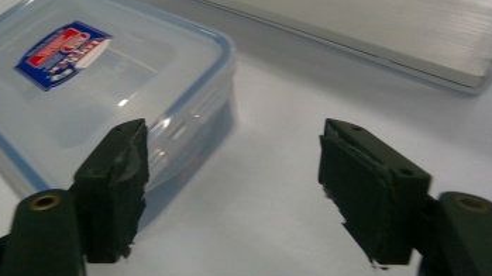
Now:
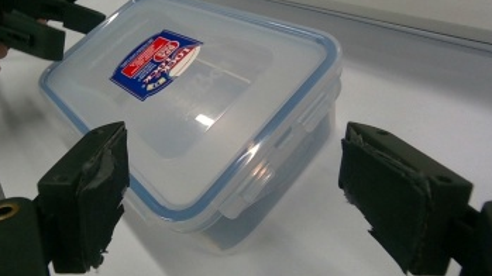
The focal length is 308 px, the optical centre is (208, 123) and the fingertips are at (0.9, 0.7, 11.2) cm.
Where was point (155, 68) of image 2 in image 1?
[62, 59]
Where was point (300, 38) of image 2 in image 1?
[202, 37]
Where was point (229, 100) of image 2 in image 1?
[130, 93]
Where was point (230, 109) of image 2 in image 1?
[130, 102]
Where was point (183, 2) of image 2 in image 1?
out of view
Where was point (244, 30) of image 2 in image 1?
[152, 26]
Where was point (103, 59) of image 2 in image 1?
[9, 47]
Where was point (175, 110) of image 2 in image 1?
[78, 101]
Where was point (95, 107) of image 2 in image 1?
out of view
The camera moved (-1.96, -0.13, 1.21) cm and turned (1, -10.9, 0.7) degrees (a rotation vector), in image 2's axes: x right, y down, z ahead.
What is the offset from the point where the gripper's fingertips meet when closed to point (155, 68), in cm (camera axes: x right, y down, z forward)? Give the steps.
Match in image 1: (62, 59)
Lens distortion: small
Corrected for the turn = (62, 59) rotated by (-1, 10.9, -0.7) degrees = (128, 70)
Parallax in x = 128 - 155 = -27 px
Pixels from centre = 128 - 208 = -80 px
Depth = (focal length * move right - pixels from centre * move ahead) / parallax = (308 * (-1.96) - (-80) * 1.21) / (-27) = (-603.68 - (-96.8)) / (-27) = -506.88 / (-27) = 18.8 cm
Right of the camera = (x - centre x) * depth / focal length = (155 - 208) * 18.8 / 308 = -3.2 cm
Down from the camera = (y - centre y) * depth / focal length = (68 - 123) * 18.8 / 308 = -3.4 cm
From the fingertips = (right, down, depth) - fingertips = (-3.2, -3.4, 18.8) - (0.9, 0.7, 11.2) = (-4.1, -4.1, 7.6) cm
Between the fingers? no
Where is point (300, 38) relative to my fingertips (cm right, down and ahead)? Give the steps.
Match in image 1: (202, 37)
Lens distortion: small
Corrected for the turn = (202, 37) rotated by (-1, 10.9, -0.7) degrees = (260, 41)
Parallax in x = 260 - 300 = -40 px
Pixels from centre = 260 - 208 = 52 px
Depth = (focal length * move right - pixels from centre * move ahead) / parallax = (308 * (-1.96) - 52 * 1.21) / (-40) = (-603.68 - 62.92) / (-40) = -666.6 / (-40) = 16.7 cm
Right of the camera = (x - centre x) * depth / focal length = (300 - 208) * 16.7 / 308 = 5.0 cm
Down from the camera = (y - centre y) * depth / focal length = (38 - 123) * 16.7 / 308 = -4.6 cm
From the fingertips = (right, down, depth) - fingertips = (5.0, -4.6, 16.7) - (0.9, 0.7, 11.2) = (4.1, -5.3, 5.5) cm
Between the fingers? no
